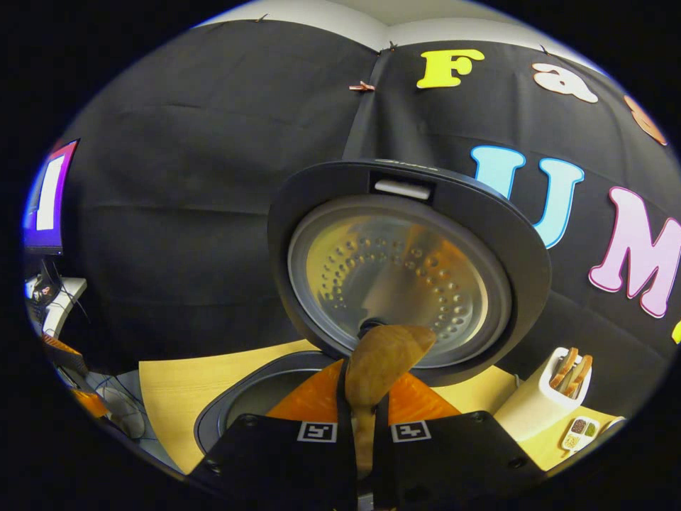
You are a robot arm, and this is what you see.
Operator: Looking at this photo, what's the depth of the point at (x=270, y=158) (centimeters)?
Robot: 73.2
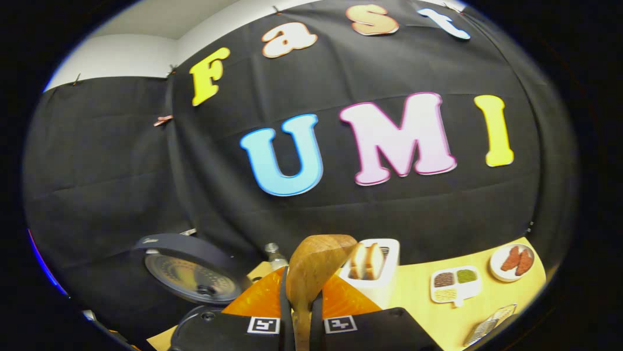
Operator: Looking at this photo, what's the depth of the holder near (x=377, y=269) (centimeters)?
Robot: 36.1
